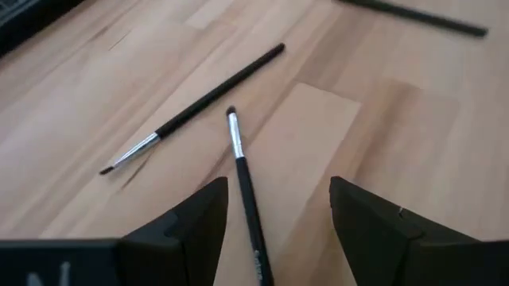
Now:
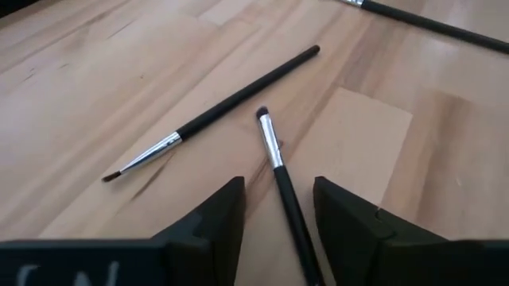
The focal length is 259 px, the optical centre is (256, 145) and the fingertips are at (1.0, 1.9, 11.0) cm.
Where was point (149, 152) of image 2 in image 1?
[135, 150]
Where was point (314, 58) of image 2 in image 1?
[279, 56]
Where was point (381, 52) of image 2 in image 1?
[344, 43]
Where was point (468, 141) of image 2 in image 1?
[408, 127]
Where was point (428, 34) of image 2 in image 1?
[395, 20]
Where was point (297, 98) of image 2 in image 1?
[260, 96]
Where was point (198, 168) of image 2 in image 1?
[172, 161]
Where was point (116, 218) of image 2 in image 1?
[108, 205]
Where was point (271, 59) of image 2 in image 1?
[242, 59]
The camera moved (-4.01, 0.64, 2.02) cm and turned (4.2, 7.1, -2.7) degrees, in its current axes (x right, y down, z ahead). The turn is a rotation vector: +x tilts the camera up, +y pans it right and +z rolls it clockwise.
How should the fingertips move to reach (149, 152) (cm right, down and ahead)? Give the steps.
In image 1: (135, 150)
Lens distortion: small
Corrected for the turn = (135, 150) rotated by (-4.2, -7.1, 2.7) degrees = (92, 163)
Shift in x = 92 - 149 = -57 px
Pixels from centre = 92 - 256 = -164 px
Depth = (focal length × move right - pixels from centre × move ahead) / shift = (259 × (-4.01) - (-164) × 2.02) / (-57) = (-1038.59 - (-331.28)) / (-57) = -707.31 / (-57) = 12.4 cm
Right of the camera = (x - centre x) × depth / focal length = (149 - 256) × 12.4 / 259 = -5.1 cm
Down from the camera = (y - centre y) × depth / focal length = (152 - 145) × 12.4 / 259 = 0.3 cm
From the fingertips = (right, down, depth) - fingertips = (-5.1, 0.3, 12.4) - (1.0, 1.9, 11.0) = (-6.1, -1.6, 1.4) cm
Between the fingers? no
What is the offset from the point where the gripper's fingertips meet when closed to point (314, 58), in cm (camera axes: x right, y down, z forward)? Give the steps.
In image 1: (279, 56)
Lens distortion: small
Corrected for the turn = (279, 56) rotated by (-4.2, -7.1, 2.7) degrees = (250, 77)
Shift in x = 250 - 314 = -64 px
Pixels from centre = 250 - 256 = -6 px
Depth = (focal length × move right - pixels from centre × move ahead) / shift = (259 × (-4.01) - (-6) × 2.02) / (-64) = (-1038.59 - (-12.12)) / (-64) = -1026.47 / (-64) = 16.0 cm
Right of the camera = (x - centre x) × depth / focal length = (314 - 256) × 16.0 / 259 = 3.6 cm
Down from the camera = (y - centre y) × depth / focal length = (58 - 145) × 16.0 / 259 = -5.4 cm
From the fingertips = (right, down, depth) - fingertips = (3.6, -5.4, 16.0) - (1.0, 1.9, 11.0) = (2.6, -7.3, 5.0) cm
Between the fingers? no
